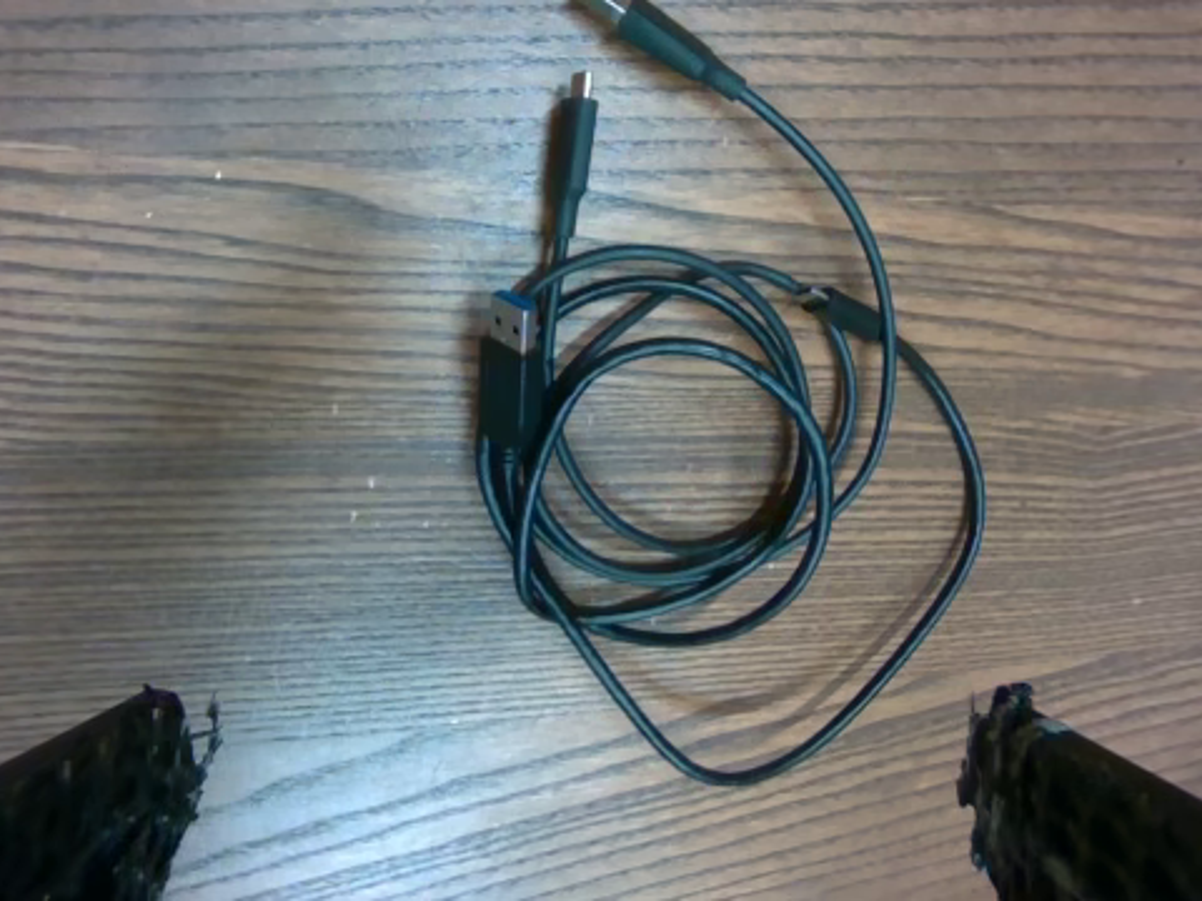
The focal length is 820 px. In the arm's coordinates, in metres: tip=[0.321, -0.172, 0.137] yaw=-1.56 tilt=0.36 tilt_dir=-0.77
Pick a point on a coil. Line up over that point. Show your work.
Coil: pixel (524, 501)
Where the gripper would land: (459, 469)
Error right in the image: about 0.016 m
Error up in the image: about -0.006 m
Image right, in the arm's axes = (cos(yaw), sin(yaw)) = (cos(-1.56), sin(-1.56)) = (0.011, -1.000)
Image up, in the arm's axes = (-sin(yaw), cos(yaw)) = (1.000, 0.011)
Move = error right * image right + error up * image up = 0.016 * (0.011, -1.000) + (-0.006) * (1.000, 0.011) = (-0.006, -0.016) m
Target = tip + move = (0.321, -0.172) + (-0.006, -0.016) = (0.315, -0.188) m
Distance to move = sqrt((-0.006)^2 + (-0.016)^2) = 0.017 m
Lined up already (within 0.02 m)? 0.017 < 0.02, so yes
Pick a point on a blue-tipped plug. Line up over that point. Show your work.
Blue-tipped plug: pixel (509, 339)
Where the gripper would land: (459, 469)
Error right in the image: about 0.010 m
Error up in the image: about 0.039 m
Image right, in the arm's axes = (cos(yaw), sin(yaw)) = (cos(-1.56), sin(-1.56)) = (0.011, -1.000)
Image up, in the arm's axes = (-sin(yaw), cos(yaw)) = (1.000, 0.011)
Move = error right * image right + error up * image up = 0.010 * (0.011, -1.000) + 0.039 * (1.000, 0.011) = (0.039, -0.010) m
Target = tip + move = (0.321, -0.172) + (0.039, -0.010) = (0.360, -0.182) m
Distance to move = sqrt(0.039^2 + (-0.010)^2) = 0.040 m
Lined up already (within 0.02 m)? 0.040 >= 0.02, so no
